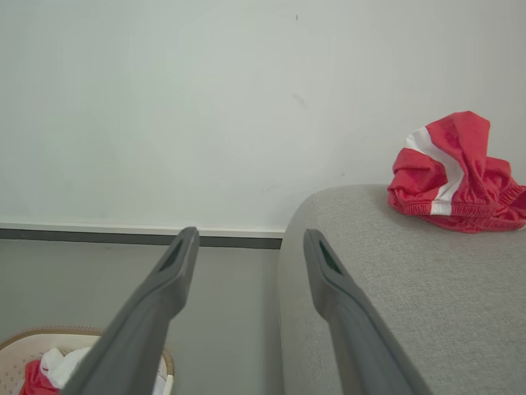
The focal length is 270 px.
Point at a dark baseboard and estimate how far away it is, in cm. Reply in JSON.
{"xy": [90, 237], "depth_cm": 84.1}
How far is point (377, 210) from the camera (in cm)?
36.9
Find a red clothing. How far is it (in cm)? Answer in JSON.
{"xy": [455, 188], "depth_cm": 27.8}
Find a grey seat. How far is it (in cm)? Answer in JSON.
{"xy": [487, 299], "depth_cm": 22.7}
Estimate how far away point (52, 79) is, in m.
0.600
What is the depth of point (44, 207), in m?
0.793
